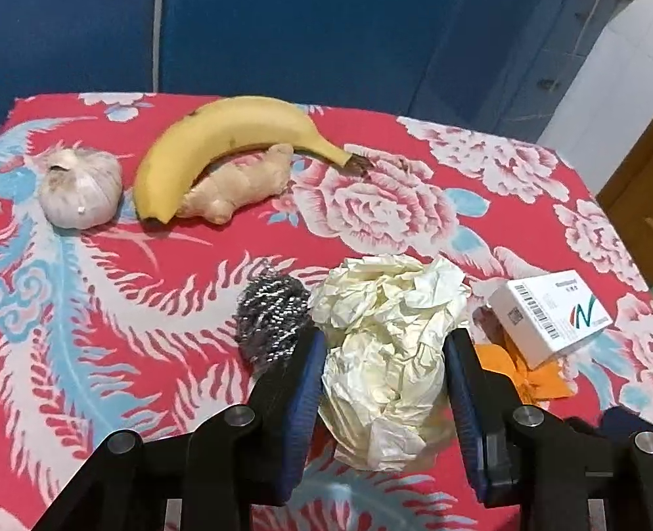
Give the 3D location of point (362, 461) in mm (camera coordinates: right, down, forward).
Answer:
(9, 57, 108)

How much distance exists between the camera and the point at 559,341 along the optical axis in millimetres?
186

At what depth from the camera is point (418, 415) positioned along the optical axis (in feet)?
0.344

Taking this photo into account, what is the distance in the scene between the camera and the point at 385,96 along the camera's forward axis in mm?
650

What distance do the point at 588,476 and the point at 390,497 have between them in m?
0.119

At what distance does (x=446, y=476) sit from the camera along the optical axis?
0.551 feet

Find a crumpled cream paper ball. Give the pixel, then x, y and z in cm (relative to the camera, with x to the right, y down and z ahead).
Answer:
(391, 304), at (1.9, 1.2, 11.8)

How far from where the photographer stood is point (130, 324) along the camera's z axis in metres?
0.186

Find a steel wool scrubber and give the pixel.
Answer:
(273,311)

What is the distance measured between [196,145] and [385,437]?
200 millimetres

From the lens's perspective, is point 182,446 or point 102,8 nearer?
point 182,446

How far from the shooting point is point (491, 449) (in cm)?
7.1

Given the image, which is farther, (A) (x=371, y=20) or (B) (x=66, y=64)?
(A) (x=371, y=20)

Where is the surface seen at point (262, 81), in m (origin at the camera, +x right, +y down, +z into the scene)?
(-0.091, -0.239, 0.492)

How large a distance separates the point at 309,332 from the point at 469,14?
0.690 meters

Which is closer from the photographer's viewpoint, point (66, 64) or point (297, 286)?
point (297, 286)

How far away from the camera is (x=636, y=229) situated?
103.4 cm

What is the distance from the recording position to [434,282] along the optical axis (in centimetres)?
12.0

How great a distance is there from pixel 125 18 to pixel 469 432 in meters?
0.448
